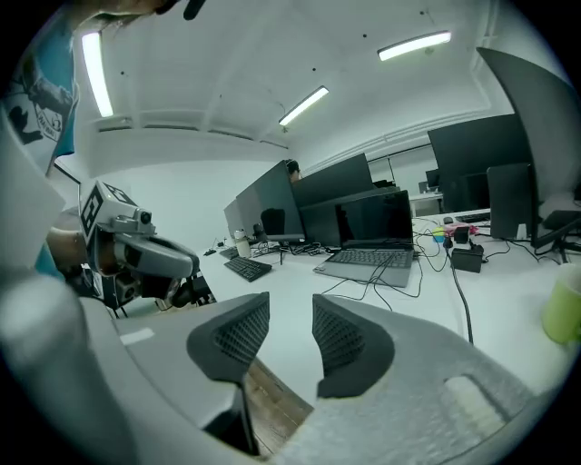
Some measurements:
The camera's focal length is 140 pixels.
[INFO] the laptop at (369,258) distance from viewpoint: 45.2 cm.
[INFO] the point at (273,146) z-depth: 382.1 cm.
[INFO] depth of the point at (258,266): 64.7 cm.
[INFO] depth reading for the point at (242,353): 7.4 cm.
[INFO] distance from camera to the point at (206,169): 250.7 cm.
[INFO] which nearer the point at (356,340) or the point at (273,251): The point at (356,340).
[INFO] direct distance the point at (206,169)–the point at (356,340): 331.3 cm.
